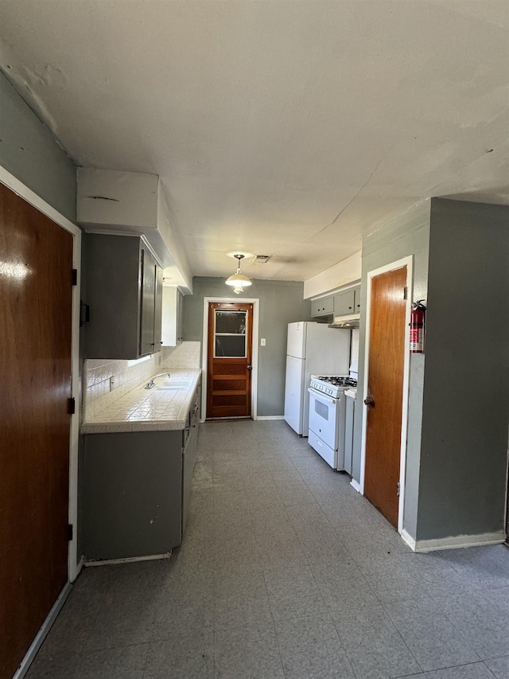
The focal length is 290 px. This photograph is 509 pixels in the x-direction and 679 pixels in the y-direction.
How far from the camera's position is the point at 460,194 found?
6.23 ft

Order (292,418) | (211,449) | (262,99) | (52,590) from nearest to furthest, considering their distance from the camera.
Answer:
1. (262,99)
2. (52,590)
3. (211,449)
4. (292,418)

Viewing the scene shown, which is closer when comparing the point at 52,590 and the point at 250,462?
the point at 52,590

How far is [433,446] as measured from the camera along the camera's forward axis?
2.03 metres

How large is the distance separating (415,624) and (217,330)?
415 centimetres

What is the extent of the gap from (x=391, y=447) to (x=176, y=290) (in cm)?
306

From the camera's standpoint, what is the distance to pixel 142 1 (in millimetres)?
826

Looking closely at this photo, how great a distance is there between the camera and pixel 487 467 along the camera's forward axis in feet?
6.95

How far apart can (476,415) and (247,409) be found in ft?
11.6

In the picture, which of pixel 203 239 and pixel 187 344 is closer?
pixel 203 239

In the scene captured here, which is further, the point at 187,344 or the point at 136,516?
the point at 187,344

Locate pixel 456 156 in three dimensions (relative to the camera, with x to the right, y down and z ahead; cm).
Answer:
(103, -94, 149)

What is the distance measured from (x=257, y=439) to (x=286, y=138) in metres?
3.59

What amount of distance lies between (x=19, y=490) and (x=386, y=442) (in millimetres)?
2400

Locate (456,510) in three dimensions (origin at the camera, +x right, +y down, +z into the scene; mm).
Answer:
(1449, 1229, 2088)

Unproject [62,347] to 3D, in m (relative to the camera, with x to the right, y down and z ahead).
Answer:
(-1.03, 0.04, 1.56)

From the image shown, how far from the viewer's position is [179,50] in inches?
38.3

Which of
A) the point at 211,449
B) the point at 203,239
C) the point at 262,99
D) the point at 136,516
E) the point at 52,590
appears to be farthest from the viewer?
the point at 211,449

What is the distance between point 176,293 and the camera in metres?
3.92

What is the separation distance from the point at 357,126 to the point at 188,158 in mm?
861

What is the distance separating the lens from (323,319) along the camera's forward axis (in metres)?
5.05

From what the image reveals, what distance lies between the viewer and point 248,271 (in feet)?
14.6

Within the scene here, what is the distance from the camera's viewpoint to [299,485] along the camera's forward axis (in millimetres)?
2887
